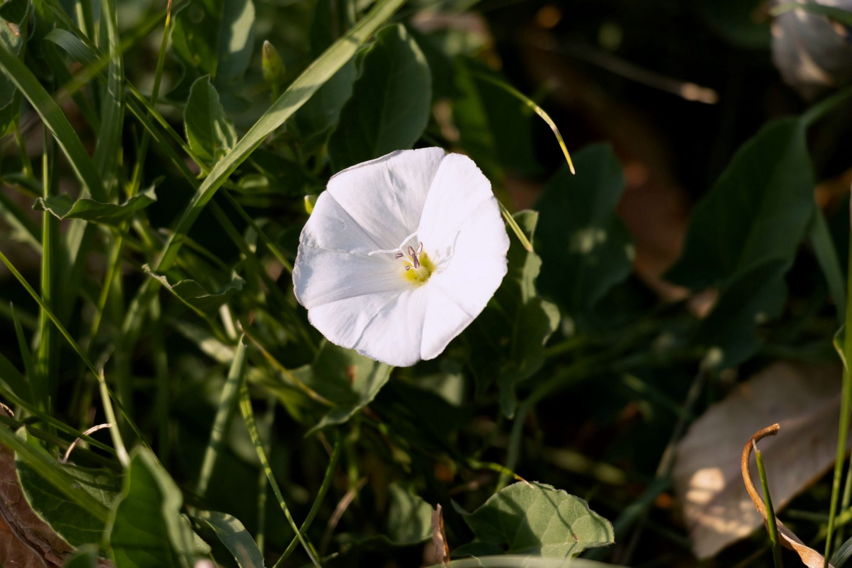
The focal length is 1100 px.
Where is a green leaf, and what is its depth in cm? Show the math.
Location: (513, 323)
Endpoints: (504, 413), (533, 212)
Apparent size = √((533 - 504)² + (413 - 212)²) = 203 px
Actual size ≈ 2.4 cm
Distance = focal length · actual size / apparent size = 1100 · 2.4 / 203 = 13.0 cm
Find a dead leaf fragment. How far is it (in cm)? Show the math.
Location: (781, 459)
Endpoints: (687, 529), (834, 365)
Apparent size = √((834 - 687)² + (529 - 365)²) = 220 px
Actual size ≈ 2.9 cm
Distance = focal length · actual size / apparent size = 1100 · 2.9 / 220 = 14.5 cm
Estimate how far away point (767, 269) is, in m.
0.146
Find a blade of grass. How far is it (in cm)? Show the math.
Location: (45, 286)
Endpoints: (42, 409), (45, 128)
Apparent size = √((45 - 42)² + (409 - 128)²) = 281 px
Actual size ≈ 3.3 cm
Distance = focal length · actual size / apparent size = 1100 · 3.3 / 281 = 12.9 cm
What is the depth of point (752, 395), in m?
0.153
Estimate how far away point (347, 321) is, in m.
0.118
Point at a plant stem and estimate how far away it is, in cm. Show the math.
Location: (268, 468)
Endpoints: (239, 390), (314, 565)
Apparent size = √((314 - 239)² + (565 - 390)²) = 190 px
Actual size ≈ 2.2 cm
Distance = focal length · actual size / apparent size = 1100 · 2.2 / 190 = 12.7 cm
